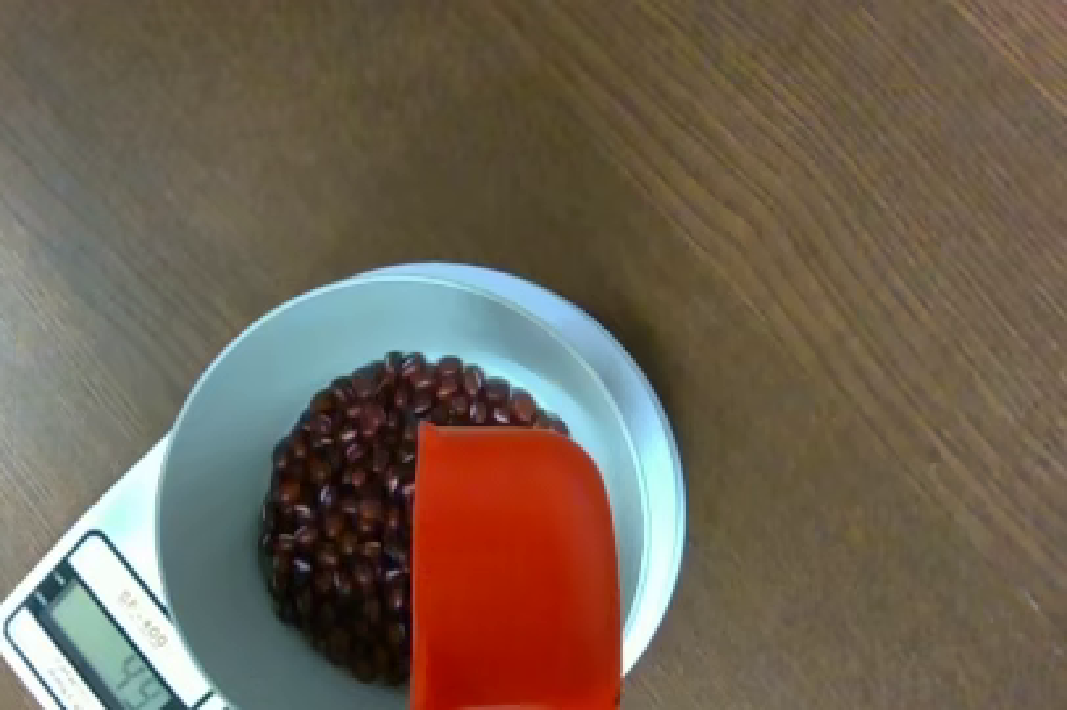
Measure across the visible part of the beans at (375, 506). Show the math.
Physical size ≈ 9.0 cm
Edges: (300, 629), (464, 362)
Apparent size = √((464 − 300)² + (629 − 362)²) = 313 px
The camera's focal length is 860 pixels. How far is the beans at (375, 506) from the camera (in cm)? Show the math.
Depth = focal length × physical size / apparent size = 860 × 9.0 / 313 = 24.7 cm
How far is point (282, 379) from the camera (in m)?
0.23
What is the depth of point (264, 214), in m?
0.30
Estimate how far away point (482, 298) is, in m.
0.21
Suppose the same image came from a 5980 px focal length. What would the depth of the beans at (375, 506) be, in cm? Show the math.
Depth = focal length × physical size / apparent size = 5980 × 9.0 / 313 = 171.9 cm
